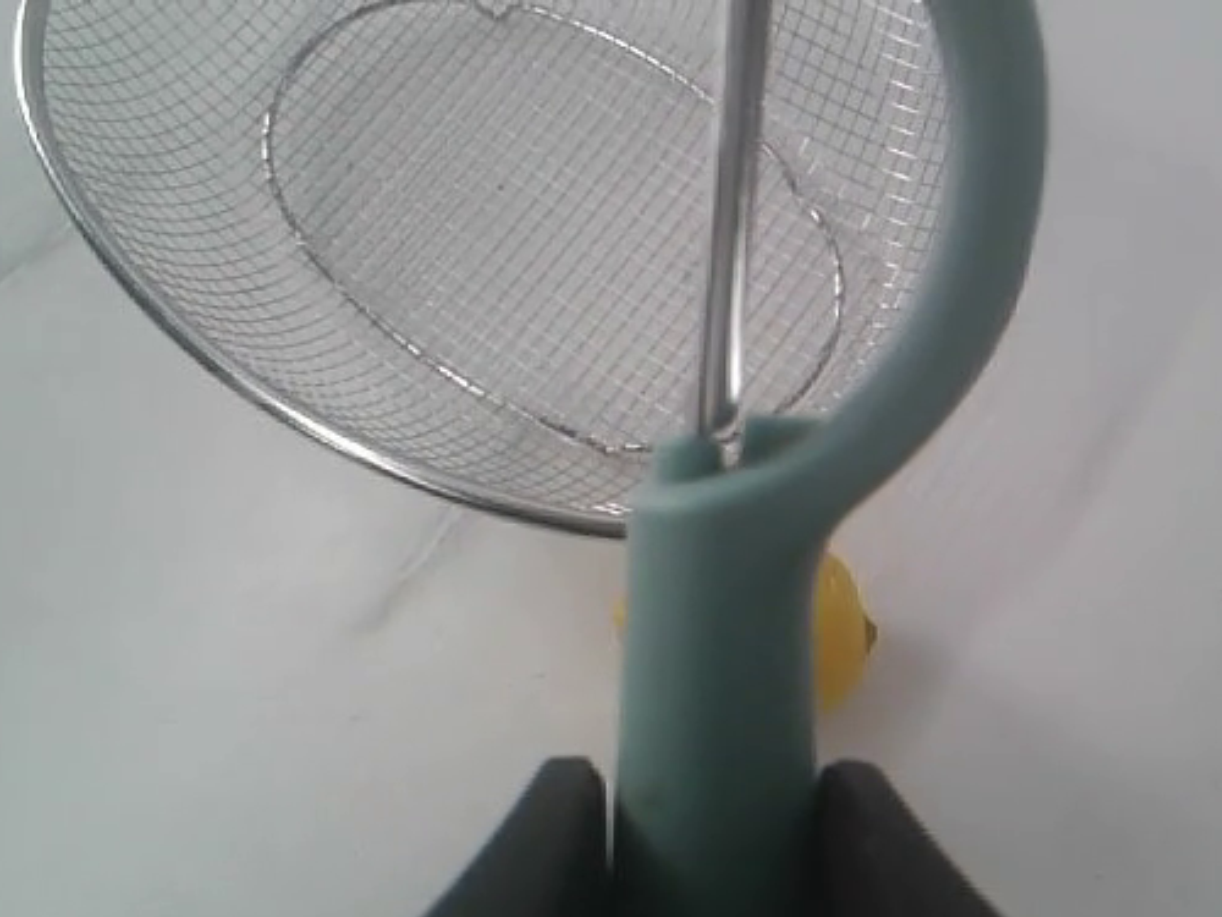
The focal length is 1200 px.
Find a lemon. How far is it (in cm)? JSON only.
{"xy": [844, 627], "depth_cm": 30.5}
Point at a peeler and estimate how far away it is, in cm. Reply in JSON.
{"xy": [719, 661], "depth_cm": 10.4}
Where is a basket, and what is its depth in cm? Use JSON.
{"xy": [218, 368], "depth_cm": 31.0}
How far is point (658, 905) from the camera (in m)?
0.102
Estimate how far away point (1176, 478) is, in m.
0.354
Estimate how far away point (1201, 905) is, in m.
0.316
